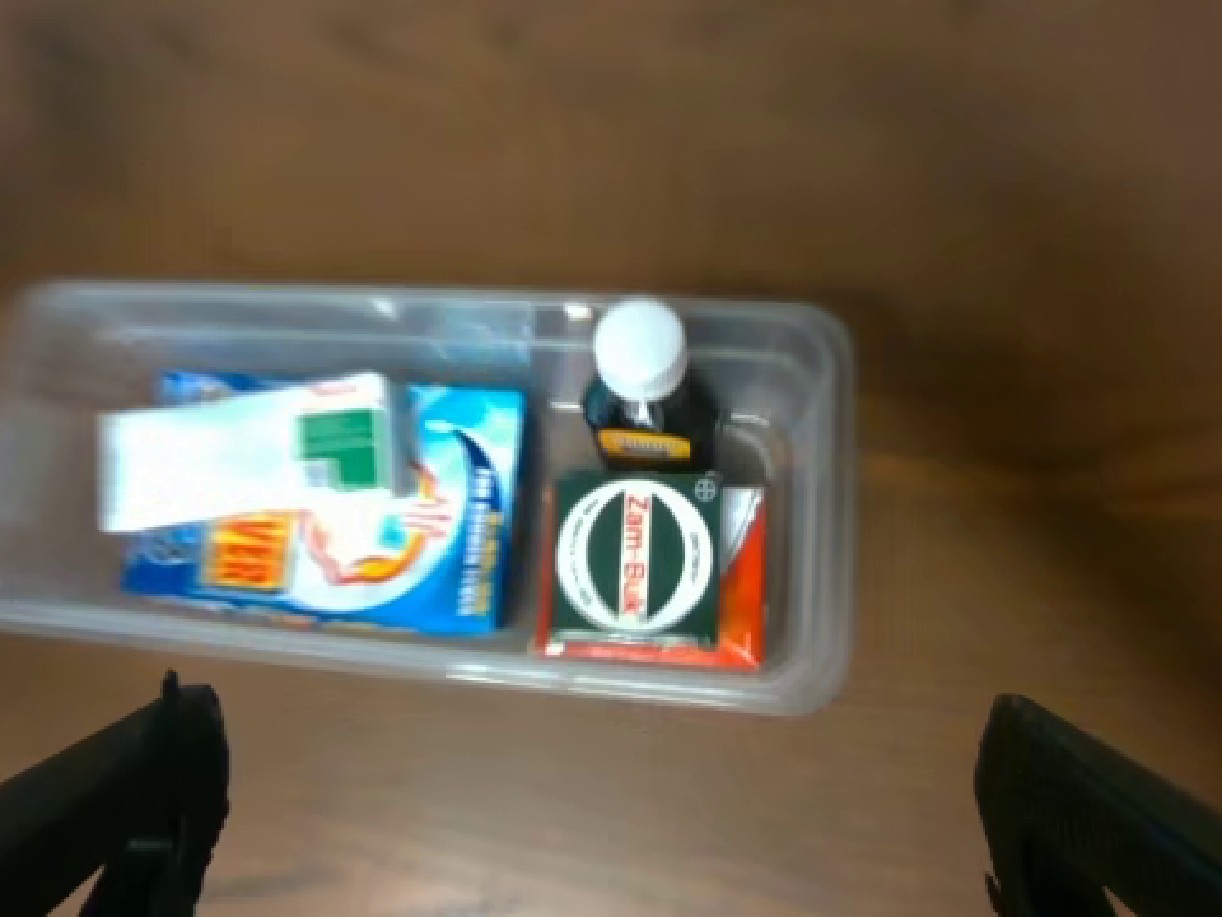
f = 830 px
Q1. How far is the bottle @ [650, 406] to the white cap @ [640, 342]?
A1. 0.028 metres

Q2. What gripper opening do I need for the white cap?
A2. 0.031 metres

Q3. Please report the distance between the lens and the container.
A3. 0.322 metres

